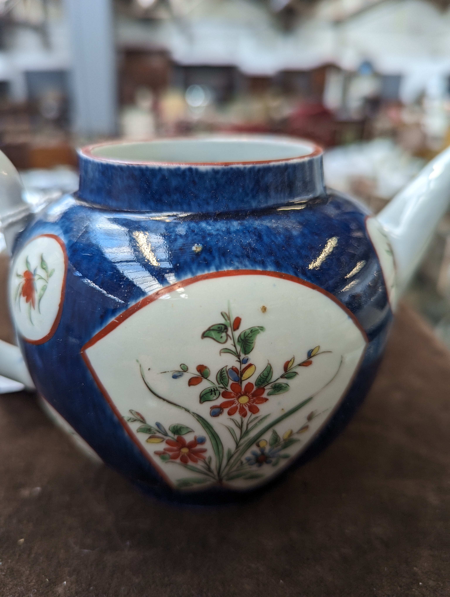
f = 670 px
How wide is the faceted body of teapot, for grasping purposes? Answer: 4.0 inches
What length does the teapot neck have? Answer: 2.7 inches
